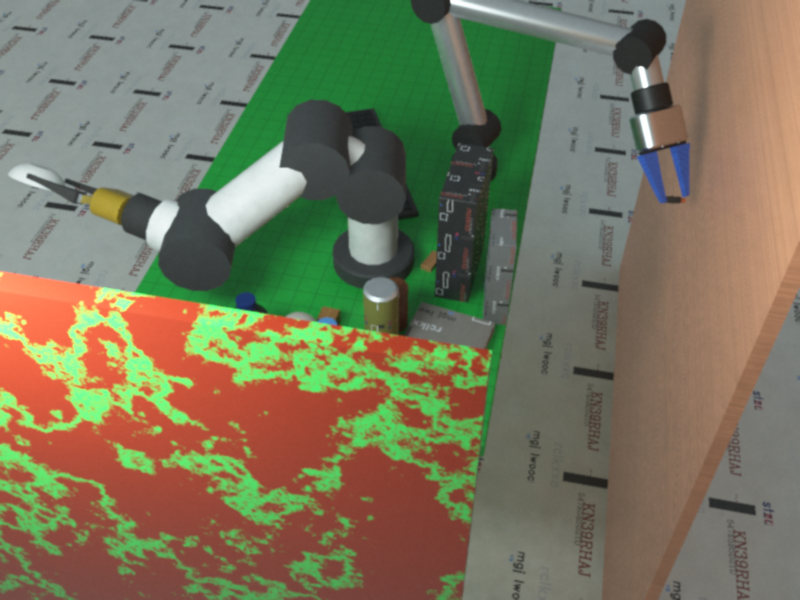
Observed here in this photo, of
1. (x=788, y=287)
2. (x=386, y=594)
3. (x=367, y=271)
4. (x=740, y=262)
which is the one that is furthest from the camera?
(x=367, y=271)

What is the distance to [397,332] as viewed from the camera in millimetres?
1397

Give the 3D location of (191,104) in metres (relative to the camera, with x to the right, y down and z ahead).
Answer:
(-0.806, -0.755, 3.444)

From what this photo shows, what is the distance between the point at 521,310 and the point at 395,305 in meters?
1.38

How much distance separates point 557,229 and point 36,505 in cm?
224.2

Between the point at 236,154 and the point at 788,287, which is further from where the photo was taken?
the point at 236,154

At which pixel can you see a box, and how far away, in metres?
[500,265], 1.377 metres

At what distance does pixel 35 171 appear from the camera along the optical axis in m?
1.42

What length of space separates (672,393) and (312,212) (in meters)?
0.72

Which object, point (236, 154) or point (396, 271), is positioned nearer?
point (396, 271)

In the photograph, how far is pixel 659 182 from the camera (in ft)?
5.02

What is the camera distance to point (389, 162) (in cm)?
138.5

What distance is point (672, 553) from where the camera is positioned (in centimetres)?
137.6

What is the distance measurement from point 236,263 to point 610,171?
6.349 ft

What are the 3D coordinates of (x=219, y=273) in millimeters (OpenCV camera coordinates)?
(-273, -40, 1349)

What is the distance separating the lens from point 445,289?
1.50 m

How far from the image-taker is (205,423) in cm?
75.6

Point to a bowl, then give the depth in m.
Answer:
[35, 171], 1.415 m

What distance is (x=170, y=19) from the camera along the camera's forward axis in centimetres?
391.6
